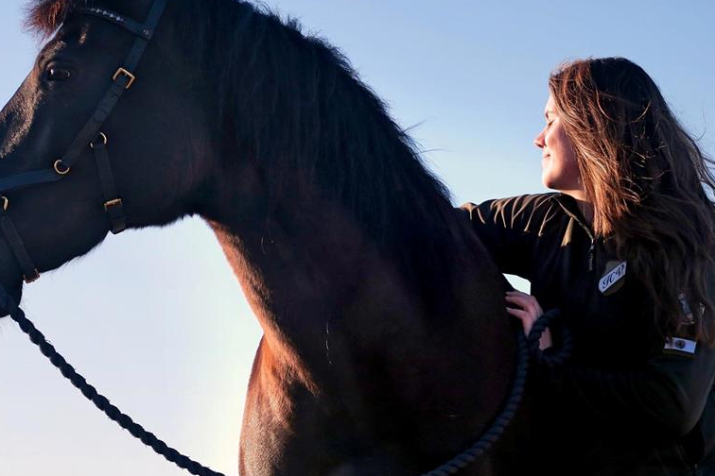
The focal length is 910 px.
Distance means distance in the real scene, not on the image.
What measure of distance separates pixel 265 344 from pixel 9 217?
114 centimetres

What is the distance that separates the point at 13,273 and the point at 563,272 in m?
1.99

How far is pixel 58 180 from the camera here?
3.00 metres

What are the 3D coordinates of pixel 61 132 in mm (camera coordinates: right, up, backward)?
(-962, 344, -3018)

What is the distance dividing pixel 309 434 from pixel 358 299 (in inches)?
20.3

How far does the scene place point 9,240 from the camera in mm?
2995

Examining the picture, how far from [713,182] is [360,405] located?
167 cm

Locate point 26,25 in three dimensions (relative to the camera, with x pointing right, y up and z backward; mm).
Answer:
(-1183, 764, -3311)

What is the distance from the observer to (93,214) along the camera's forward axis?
3051mm

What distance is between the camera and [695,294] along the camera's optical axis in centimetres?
308

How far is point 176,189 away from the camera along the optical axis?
3.07 meters

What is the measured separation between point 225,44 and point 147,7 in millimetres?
300

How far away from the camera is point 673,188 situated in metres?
3.38

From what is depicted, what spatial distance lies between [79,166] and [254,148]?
1.85ft

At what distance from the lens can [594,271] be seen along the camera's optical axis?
11.2 feet

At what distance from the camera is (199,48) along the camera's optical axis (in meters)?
3.13

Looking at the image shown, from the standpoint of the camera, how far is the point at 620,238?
10.8 feet

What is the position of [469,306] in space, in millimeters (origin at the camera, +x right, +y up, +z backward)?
(398, -243, -3230)
